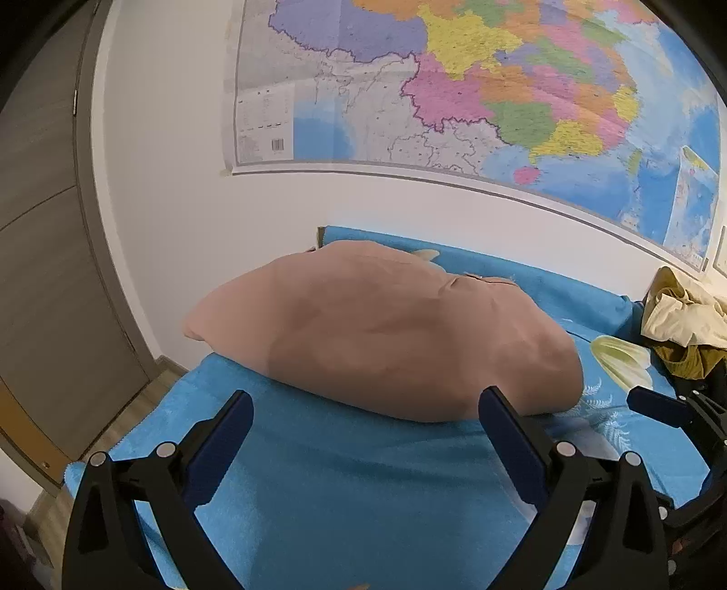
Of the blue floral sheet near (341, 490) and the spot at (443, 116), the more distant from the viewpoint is the spot at (443, 116).
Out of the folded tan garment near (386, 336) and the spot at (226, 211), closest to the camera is the folded tan garment near (386, 336).
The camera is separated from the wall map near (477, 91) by 10.1 inches.
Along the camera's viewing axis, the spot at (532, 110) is 9.6 inches out.
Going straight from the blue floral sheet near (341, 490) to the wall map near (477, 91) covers 17.8 inches.
